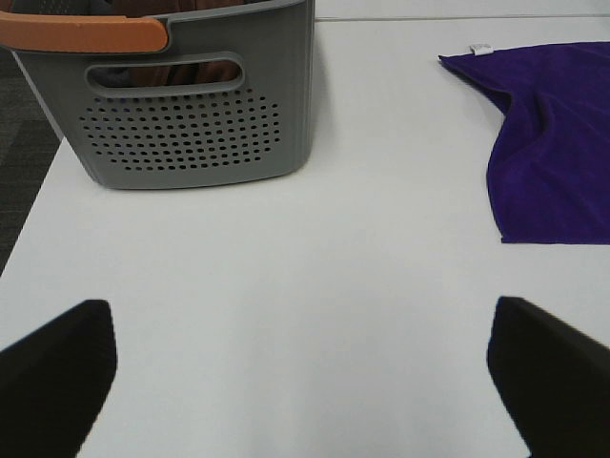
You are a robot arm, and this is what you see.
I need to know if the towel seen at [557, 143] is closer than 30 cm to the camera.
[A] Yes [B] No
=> [B]
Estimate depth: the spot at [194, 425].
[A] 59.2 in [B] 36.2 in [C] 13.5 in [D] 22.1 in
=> [C]
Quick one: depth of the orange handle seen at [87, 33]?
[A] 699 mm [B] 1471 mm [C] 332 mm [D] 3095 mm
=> [C]
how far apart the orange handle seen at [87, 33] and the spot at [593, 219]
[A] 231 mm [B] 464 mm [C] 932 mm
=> [B]
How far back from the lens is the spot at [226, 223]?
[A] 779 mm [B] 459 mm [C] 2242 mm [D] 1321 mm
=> [B]
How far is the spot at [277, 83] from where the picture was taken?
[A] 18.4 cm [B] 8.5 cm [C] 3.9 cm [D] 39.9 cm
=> [D]
